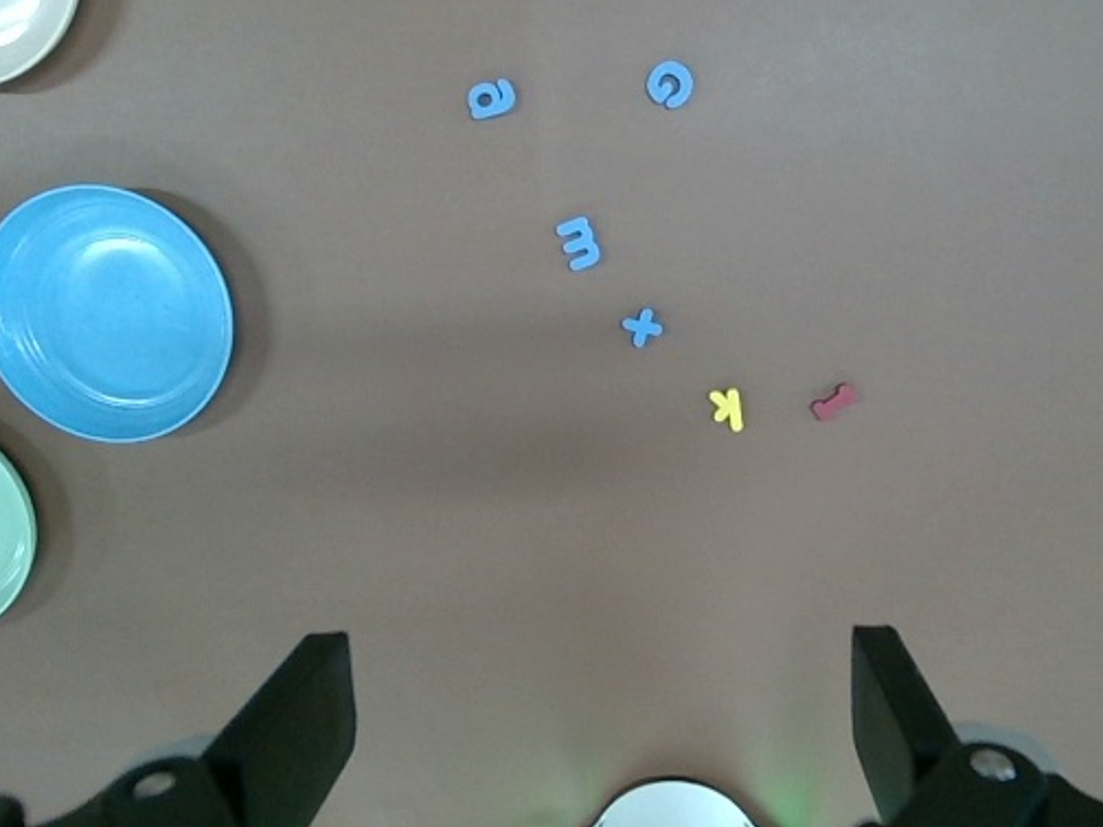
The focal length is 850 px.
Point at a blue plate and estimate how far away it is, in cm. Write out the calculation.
Pixel: (106, 319)
Edges: (104, 187), (104, 439)
Size in pixels = 439 − 187 = 252 px
True size ≈ 19.7 cm
Depth = focal length × true size / size in pixels = 850 × 19.7 / 252 = 66.4 cm
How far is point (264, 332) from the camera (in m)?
0.663
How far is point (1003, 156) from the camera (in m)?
0.614
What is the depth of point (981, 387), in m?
0.648
